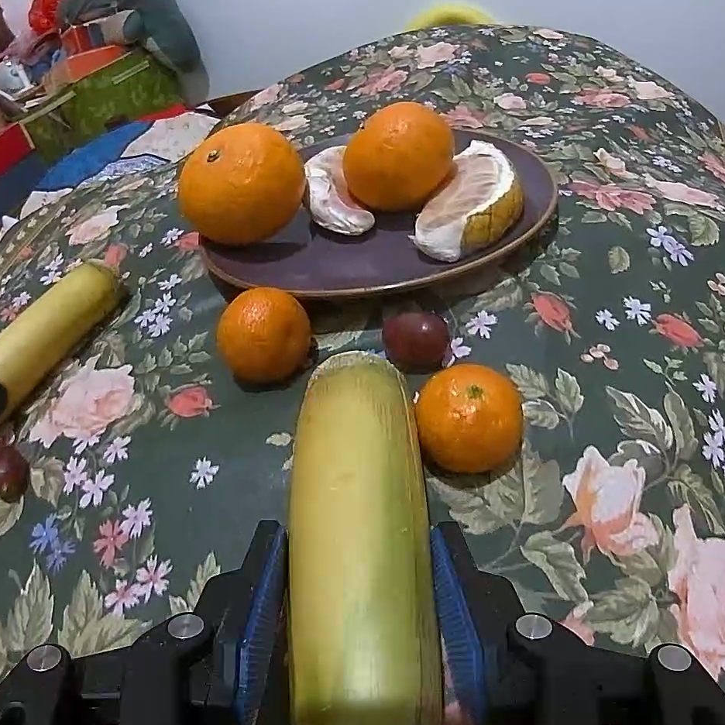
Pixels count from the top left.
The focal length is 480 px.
With respect to the dark plate at <392, 260>, does the floral cloth at <678, 388> appear down or up in the frame?
down
quick one: does the floral cloth at <678, 388> move right or left to get to the dark plate at <392, 260>?
left
To put the floral cloth at <678, 388> where the dark round fruit at <417, 338> is, should it go right or left in the photo?
left
Fingers open to 12 mm. Is the dark round fruit at <417, 338> narrow enough for them? Write 1 for yes and 0 for no.
0
